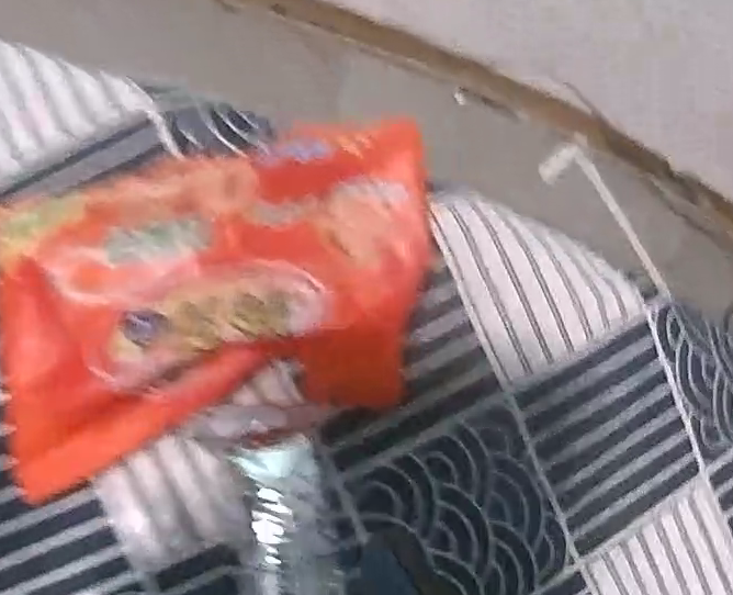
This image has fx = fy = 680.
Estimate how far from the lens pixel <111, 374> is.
Its depth is about 188 millimetres.

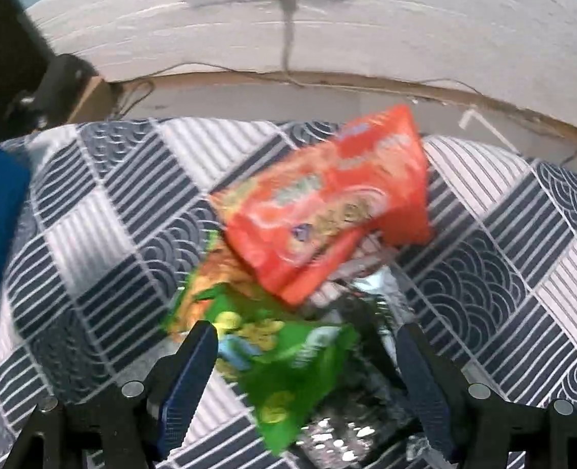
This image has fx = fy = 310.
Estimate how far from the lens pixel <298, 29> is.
Its depth is about 590 millimetres.

